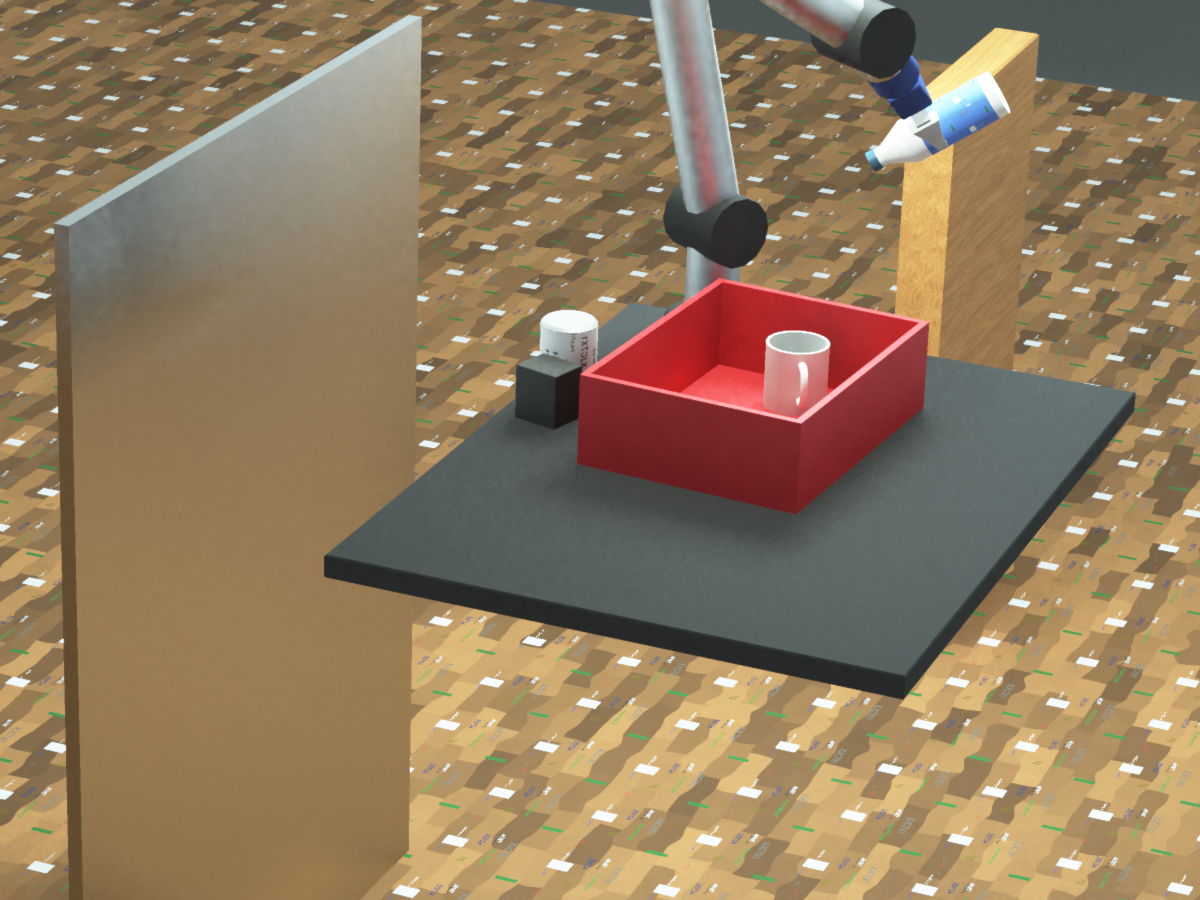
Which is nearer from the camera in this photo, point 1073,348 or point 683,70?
point 683,70

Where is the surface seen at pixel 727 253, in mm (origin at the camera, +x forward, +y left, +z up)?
(5197, -169, 261)

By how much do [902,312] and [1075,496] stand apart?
1.011 meters

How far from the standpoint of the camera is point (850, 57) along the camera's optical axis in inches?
202.93

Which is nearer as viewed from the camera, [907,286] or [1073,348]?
[907,286]

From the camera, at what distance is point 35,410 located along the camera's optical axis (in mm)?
7449

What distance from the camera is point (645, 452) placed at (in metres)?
4.833

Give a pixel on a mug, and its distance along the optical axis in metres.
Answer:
(795, 372), 5.021 metres

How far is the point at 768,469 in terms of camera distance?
476.0cm

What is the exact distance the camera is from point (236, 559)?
5163 millimetres

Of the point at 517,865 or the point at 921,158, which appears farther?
the point at 517,865

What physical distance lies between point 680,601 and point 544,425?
53.7 cm

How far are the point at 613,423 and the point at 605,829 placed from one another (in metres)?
1.302

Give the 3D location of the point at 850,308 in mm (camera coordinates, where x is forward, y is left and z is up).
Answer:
(5082, -325, 184)

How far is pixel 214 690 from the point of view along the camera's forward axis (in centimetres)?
517.3

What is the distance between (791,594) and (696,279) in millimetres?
799

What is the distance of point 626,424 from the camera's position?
4.832m

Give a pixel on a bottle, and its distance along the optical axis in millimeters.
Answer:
[953,122], 5379 millimeters

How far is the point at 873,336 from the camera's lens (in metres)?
5.081
